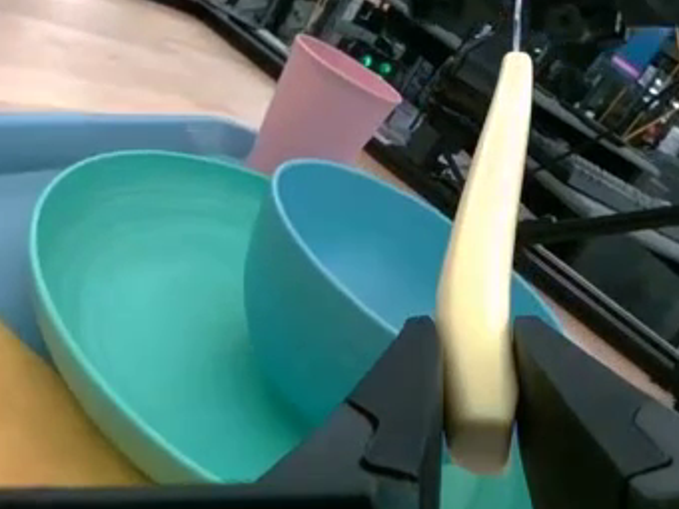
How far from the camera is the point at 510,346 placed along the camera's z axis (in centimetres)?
9.8

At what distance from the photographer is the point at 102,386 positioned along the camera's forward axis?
187 millimetres

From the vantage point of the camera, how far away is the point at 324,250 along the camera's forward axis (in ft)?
1.018

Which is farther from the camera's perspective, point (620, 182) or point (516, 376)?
point (620, 182)

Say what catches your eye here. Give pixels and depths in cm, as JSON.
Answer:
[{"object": "yellow-handled knife", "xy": [478, 240], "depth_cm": 11.0}]

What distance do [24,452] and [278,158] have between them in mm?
264

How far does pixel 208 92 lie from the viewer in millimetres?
604

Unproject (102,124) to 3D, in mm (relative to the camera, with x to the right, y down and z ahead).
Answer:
(-128, -71, 366)

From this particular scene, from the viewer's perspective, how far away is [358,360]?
20.3 centimetres

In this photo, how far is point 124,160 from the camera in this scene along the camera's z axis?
314mm

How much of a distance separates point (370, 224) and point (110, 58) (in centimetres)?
32.6

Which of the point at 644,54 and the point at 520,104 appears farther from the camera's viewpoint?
the point at 644,54

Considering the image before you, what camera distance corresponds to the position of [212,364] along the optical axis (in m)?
0.271

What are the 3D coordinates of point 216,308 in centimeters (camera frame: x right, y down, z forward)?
(-5.5, 2.4, 30.3)

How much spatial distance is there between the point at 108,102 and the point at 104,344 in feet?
0.870

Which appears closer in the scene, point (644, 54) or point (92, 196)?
point (92, 196)

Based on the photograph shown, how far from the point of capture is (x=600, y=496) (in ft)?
0.211

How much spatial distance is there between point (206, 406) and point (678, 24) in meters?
0.270
